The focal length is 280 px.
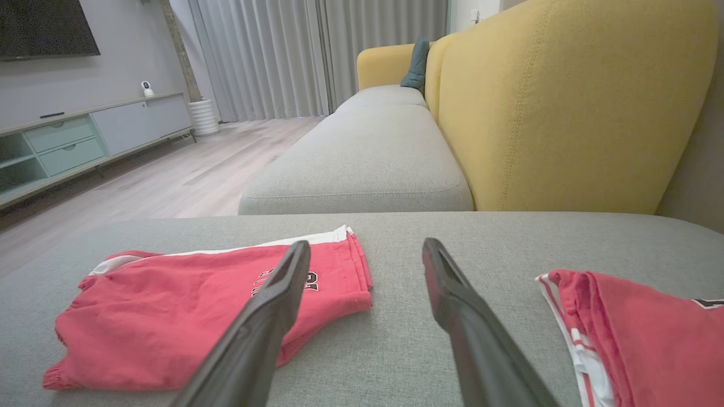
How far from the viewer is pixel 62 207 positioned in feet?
5.49

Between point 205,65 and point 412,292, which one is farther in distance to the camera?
point 205,65

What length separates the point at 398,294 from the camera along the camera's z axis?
0.893 ft

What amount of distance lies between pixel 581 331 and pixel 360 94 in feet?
7.55

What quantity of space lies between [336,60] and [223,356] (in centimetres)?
389.7

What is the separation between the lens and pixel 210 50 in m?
3.46

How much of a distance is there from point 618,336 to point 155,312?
35.8 cm

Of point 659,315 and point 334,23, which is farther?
point 334,23

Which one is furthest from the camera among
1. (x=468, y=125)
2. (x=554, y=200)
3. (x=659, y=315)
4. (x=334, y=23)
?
(x=334, y=23)

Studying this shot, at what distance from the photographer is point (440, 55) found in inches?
56.78

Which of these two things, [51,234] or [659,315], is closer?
[659,315]

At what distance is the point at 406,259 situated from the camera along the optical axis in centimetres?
31.8

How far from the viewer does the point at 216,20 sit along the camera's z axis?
328.7 centimetres

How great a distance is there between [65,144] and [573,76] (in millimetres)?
2639

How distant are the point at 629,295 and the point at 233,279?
0.34m

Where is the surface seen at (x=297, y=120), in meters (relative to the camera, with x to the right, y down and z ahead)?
(-0.824, -1.331, 3.504)

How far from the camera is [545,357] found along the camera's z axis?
206 mm

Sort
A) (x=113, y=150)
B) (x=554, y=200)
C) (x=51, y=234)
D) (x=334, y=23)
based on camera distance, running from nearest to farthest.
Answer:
(x=554, y=200) < (x=51, y=234) < (x=113, y=150) < (x=334, y=23)

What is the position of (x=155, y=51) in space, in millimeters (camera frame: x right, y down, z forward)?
(-2154, -1814, 2792)

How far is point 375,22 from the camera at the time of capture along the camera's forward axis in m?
3.13

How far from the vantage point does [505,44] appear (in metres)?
0.48

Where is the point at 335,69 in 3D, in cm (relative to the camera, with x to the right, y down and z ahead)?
(-33.2, -193.1, 341.6)

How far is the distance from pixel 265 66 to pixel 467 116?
3.58 meters
